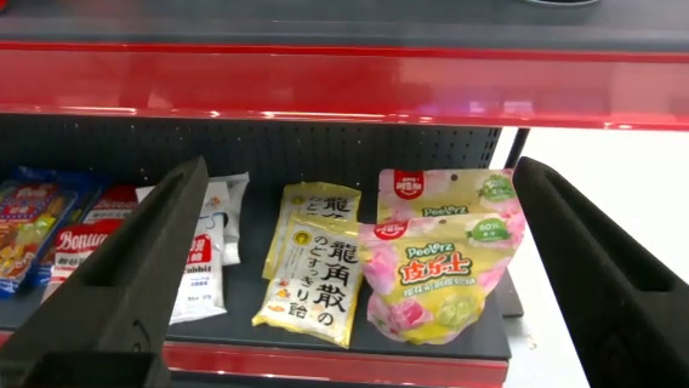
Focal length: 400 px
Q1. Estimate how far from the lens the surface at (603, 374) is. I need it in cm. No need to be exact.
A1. 9 cm

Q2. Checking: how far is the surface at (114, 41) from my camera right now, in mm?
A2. 207 mm

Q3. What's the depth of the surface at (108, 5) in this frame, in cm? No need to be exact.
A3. 25 cm

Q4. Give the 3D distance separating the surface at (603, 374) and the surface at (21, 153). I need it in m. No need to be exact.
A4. 0.88 m

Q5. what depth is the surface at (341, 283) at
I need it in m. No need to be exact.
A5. 0.58 m

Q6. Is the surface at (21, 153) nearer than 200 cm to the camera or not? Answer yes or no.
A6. yes

